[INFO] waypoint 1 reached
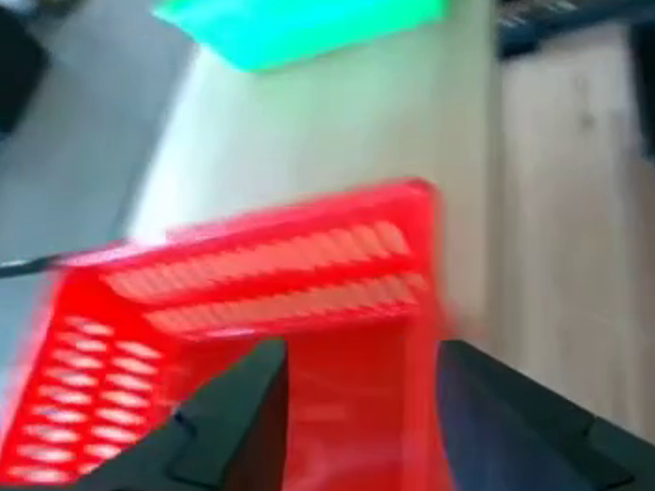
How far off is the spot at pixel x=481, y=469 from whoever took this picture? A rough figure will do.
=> Its depth is about 8 cm.
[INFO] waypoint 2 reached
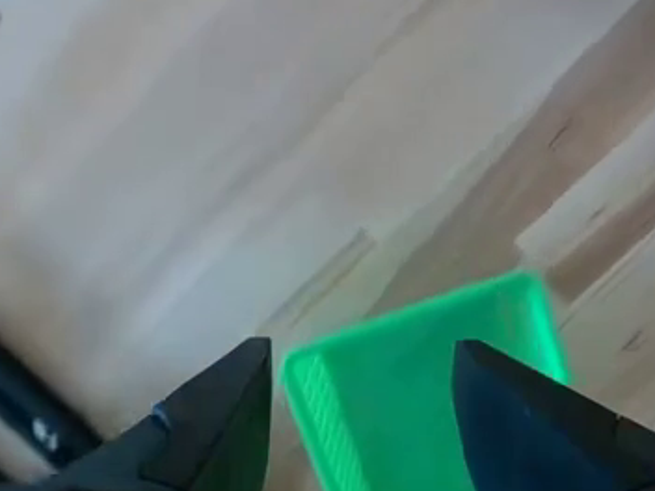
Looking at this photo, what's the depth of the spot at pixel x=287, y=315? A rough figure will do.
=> 31 cm, roughly.
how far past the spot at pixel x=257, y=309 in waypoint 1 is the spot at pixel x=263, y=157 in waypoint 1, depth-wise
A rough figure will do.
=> Something like 8 cm.
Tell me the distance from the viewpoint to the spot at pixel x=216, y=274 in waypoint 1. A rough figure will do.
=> Close to 22 cm.
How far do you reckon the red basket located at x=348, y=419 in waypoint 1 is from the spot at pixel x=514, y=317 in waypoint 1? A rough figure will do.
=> Straight line: 19 cm.
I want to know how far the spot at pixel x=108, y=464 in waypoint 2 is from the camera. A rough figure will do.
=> Close to 6 cm.
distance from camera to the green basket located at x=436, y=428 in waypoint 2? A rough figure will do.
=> 32 cm, roughly.
